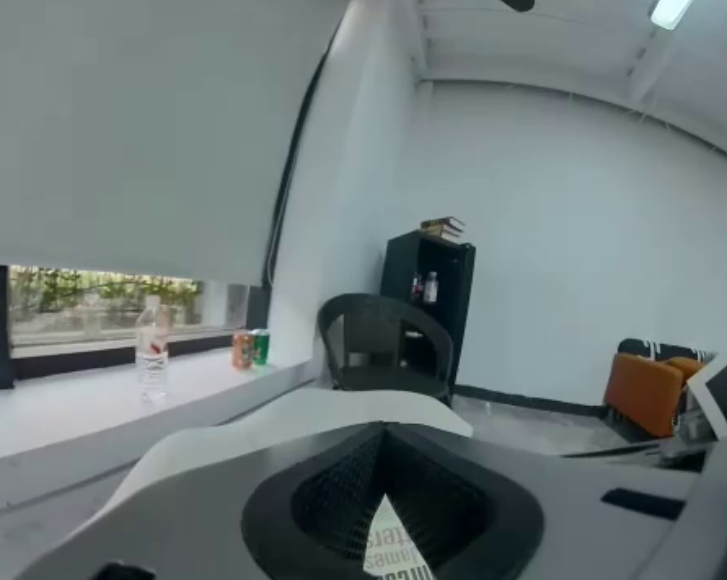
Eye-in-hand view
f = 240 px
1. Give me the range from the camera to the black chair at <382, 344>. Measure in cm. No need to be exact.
About 111 centimetres from the camera.
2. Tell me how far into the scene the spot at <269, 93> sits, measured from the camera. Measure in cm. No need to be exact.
Around 86 centimetres.
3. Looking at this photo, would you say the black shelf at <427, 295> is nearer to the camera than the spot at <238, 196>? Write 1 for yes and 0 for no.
0
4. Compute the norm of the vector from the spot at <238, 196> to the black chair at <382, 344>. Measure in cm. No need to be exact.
That's roughly 86 centimetres.
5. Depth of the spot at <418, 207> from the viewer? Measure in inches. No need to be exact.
79 inches, roughly.
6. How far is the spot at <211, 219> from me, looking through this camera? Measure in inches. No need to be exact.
Its depth is about 30 inches.
